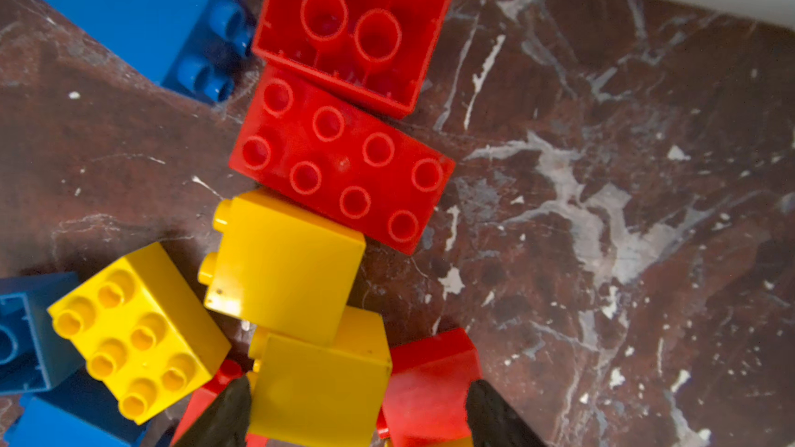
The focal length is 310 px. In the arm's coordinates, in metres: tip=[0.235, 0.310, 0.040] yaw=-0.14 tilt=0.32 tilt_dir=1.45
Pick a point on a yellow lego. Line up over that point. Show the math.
Yellow lego: at (321, 397)
Spot straight below the gripper: (352, 392)
Gap right in the image ~ -0.010 m
Gap up in the image ~ -0.001 m
Image right, in the arm's axes = (cos(yaw), sin(yaw)) = (cos(-0.14), sin(-0.14)) = (0.990, -0.140)
Image up, in the arm's axes = (-sin(yaw), cos(yaw)) = (0.140, 0.990)
Move = gap right * image right + gap up * image up = -0.010 * (0.990, -0.140) + (-0.001) * (0.140, 0.990) = (-0.010, 0.000) m
Target = tip + move = (0.235, 0.310) + (-0.010, 0.000) = (0.225, 0.310) m
Length of the move = sqrt((-0.010)**2 + 0.000**2) = 0.010 m
Lined up before the move (within 0.02 m)? 0.010 < 0.02, so yes
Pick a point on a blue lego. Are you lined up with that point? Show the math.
Blue lego: at (138, 7)
Spot straight below the gripper: (352, 392)
Gap right in the image ~ -0.052 m
Gap up in the image ~ 0.100 m
Image right, in the arm's axes = (cos(yaw), sin(yaw)) = (cos(-0.14), sin(-0.14)) = (0.990, -0.140)
Image up, in the arm's axes = (-sin(yaw), cos(yaw)) = (0.140, 0.990)
Move = gap right * image right + gap up * image up = -0.052 * (0.990, -0.140) + 0.100 * (0.140, 0.990) = (-0.037, 0.106) m
Target = tip + move = (0.235, 0.310) + (-0.037, 0.106) = (0.198, 0.416) m
Length of the move = sqrt((-0.037)**2 + 0.106**2) = 0.112 m
Lined up (within 0.02 m)? 0.112 >= 0.02, so no
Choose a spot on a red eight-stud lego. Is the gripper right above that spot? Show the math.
Red eight-stud lego: at (344, 160)
Spot straight below the gripper: (352, 392)
Gap right in the image ~ -0.002 m
Gap up in the image ~ 0.065 m
Image right, in the arm's axes = (cos(yaw), sin(yaw)) = (cos(-0.14), sin(-0.14)) = (0.990, -0.140)
Image up, in the arm's axes = (-sin(yaw), cos(yaw)) = (0.140, 0.990)
Move = gap right * image right + gap up * image up = -0.002 * (0.990, -0.140) + 0.065 * (0.140, 0.990) = (0.007, 0.065) m
Target = tip + move = (0.235, 0.310) + (0.007, 0.065) = (0.242, 0.375) m
Length of the move = sqrt(0.007**2 + 0.065**2) = 0.065 m
Lined up (within 0.02 m)? 0.065 >= 0.02, so no
